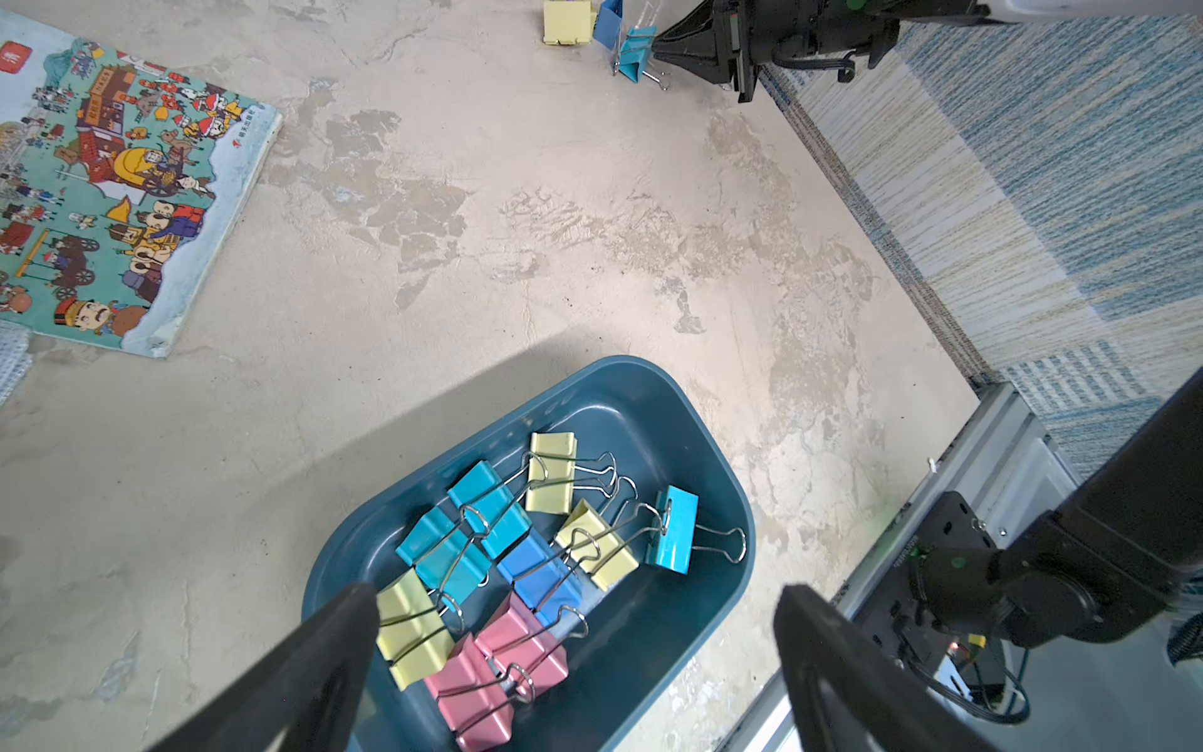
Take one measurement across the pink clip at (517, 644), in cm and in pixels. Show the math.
Real size ≈ 5.4 cm
Edges: (492, 616), (553, 685)
Size in the image = √((553 - 492)² + (685 - 616)²) = 92 px
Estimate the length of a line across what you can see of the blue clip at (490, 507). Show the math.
Real size ≈ 3.4 cm
Edges: (468, 523), (512, 493)
Size in the image = √((512 - 468)² + (523 - 493)²) = 53 px
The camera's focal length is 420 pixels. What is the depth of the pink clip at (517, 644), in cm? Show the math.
Depth = focal length · real size / size in the image = 420 · 5.4 / 92 = 24.7 cm
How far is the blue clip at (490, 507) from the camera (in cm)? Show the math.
Depth = focal length · real size / size in the image = 420 · 3.4 / 53 = 26.9 cm
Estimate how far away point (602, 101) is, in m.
0.442
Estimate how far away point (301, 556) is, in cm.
24.6
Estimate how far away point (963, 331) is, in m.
0.543
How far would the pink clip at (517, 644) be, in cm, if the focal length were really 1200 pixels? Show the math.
Depth = focal length · real size / size in the image = 1200 · 5.4 / 92 = 70.4 cm
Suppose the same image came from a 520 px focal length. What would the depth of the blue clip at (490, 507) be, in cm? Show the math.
Depth = focal length · real size / size in the image = 520 · 3.4 / 53 = 33.4 cm
